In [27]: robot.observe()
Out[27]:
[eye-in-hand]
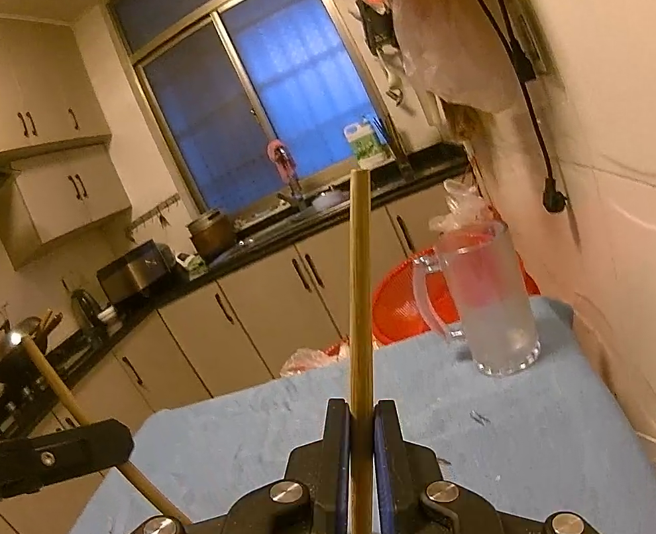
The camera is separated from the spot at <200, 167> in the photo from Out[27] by 2.19 metres.
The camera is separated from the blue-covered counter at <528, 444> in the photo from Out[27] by 0.29 metres.
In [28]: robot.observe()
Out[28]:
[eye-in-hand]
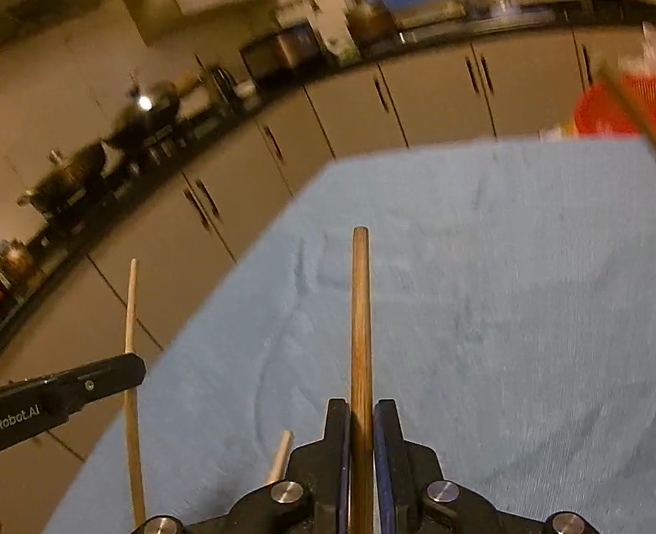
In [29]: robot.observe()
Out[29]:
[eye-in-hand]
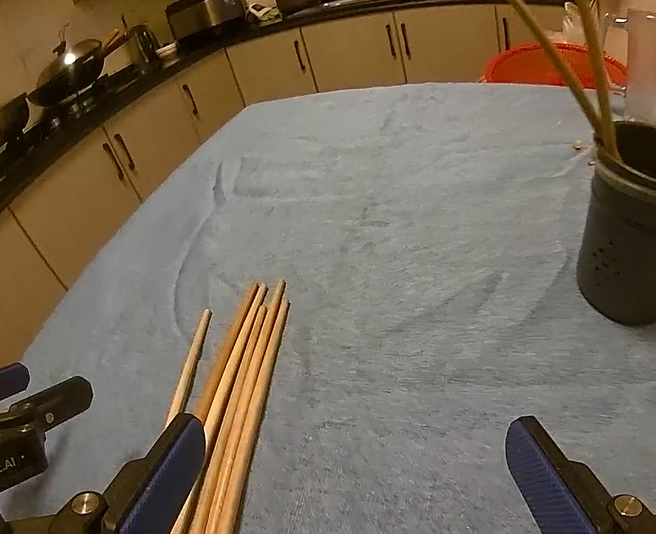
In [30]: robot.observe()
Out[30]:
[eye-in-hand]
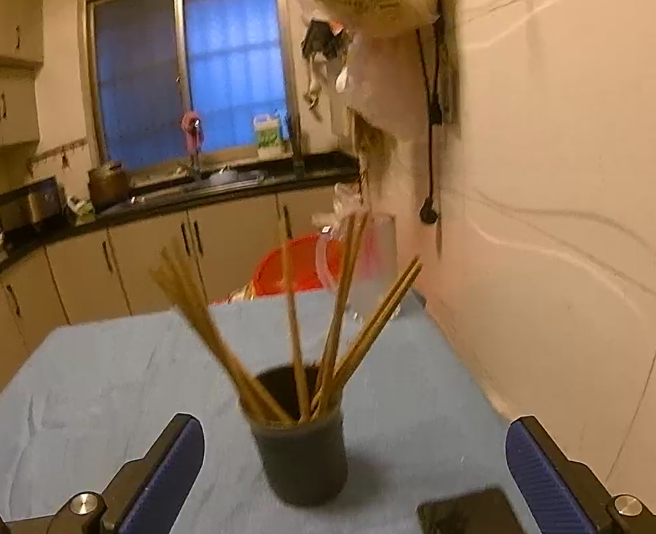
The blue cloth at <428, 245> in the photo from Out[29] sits 0.29 metres from the camera.
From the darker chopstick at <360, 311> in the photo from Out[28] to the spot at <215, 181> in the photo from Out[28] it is 1.20 metres.
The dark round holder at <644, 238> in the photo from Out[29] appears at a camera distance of 0.16 metres.
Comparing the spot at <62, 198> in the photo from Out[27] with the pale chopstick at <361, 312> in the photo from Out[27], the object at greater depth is the spot at <62, 198> in the photo from Out[27].
